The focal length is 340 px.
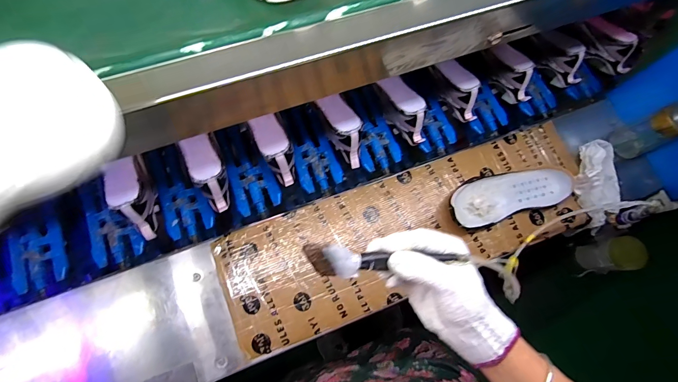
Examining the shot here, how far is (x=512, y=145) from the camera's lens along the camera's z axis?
29.06 inches

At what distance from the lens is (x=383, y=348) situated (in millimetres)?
836

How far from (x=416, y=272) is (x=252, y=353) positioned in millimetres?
401

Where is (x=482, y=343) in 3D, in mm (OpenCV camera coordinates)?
(136, 145, 325)

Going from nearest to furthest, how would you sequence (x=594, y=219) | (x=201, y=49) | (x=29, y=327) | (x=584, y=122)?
(x=201, y=49)
(x=29, y=327)
(x=594, y=219)
(x=584, y=122)

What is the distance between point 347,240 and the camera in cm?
65.4

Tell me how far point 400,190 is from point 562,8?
53.2 cm

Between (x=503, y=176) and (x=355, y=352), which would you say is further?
(x=355, y=352)

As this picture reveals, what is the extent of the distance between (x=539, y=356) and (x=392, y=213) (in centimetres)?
37.2

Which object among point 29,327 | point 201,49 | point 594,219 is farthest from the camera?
point 594,219

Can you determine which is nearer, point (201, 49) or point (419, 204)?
point (201, 49)

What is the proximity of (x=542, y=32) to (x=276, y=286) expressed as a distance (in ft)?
2.652

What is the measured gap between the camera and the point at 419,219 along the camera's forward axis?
26.79 inches

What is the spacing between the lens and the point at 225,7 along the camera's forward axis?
1.102ft

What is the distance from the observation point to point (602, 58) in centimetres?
80.1

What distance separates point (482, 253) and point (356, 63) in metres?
0.478

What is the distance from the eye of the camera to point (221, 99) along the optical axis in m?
0.679

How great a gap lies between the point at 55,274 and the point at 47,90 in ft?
1.913

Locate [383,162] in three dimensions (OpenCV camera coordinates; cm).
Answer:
(9.6, -6.2, 74.7)

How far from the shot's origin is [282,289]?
2.026 feet

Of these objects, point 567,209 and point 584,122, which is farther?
point 584,122

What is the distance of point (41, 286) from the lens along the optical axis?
62.2 cm

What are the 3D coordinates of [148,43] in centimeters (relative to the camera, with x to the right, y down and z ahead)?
(-17.8, -13.8, 32.0)
